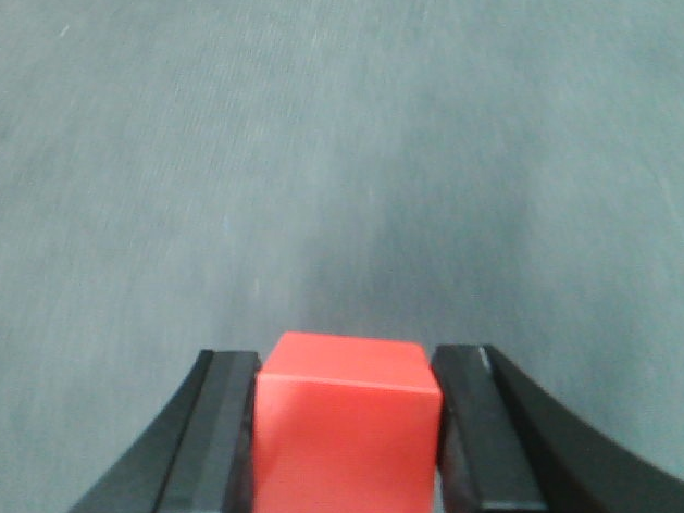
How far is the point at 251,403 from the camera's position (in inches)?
3.92

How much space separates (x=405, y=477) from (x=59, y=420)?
17.8 centimetres

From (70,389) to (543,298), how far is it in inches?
8.10

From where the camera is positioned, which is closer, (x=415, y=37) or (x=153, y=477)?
(x=153, y=477)

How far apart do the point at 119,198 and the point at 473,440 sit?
0.687ft

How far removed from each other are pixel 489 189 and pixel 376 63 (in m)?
0.083

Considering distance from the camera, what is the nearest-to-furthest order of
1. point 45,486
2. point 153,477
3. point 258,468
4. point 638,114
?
point 153,477 < point 258,468 < point 45,486 < point 638,114

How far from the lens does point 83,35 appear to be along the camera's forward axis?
264 mm

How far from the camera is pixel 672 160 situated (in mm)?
254

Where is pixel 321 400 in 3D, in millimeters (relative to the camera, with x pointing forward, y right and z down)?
(102, -4, 27)

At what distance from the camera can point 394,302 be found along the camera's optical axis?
0.237 m

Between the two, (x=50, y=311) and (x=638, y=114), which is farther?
(x=638, y=114)

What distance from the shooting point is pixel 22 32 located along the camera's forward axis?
26.4 centimetres

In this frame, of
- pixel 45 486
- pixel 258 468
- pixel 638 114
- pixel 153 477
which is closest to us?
pixel 153 477

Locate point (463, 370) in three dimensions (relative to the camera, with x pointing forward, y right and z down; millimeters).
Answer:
(103, 23, 22)

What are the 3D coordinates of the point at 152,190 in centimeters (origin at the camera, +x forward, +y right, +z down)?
(24.8, -8.7, -3.0)

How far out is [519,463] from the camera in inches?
3.24

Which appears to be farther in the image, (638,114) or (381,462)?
(638,114)

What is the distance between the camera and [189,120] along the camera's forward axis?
0.255 meters

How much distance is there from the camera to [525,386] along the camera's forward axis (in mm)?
99

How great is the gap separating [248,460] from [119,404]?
15.2cm

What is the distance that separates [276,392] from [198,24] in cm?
22.5

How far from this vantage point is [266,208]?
0.808 ft
